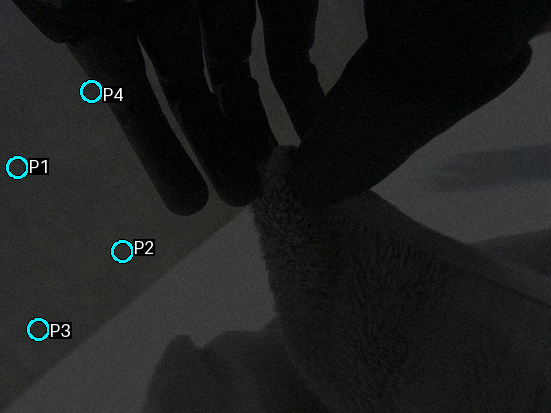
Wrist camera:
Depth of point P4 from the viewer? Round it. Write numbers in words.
Sixty-three centimetres
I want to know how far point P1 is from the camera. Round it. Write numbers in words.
Fifty-nine centimetres
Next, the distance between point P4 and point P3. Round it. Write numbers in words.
Forty-six centimetres
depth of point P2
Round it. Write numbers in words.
Sixty-eight centimetres
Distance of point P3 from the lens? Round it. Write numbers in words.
Sixty-three centimetres
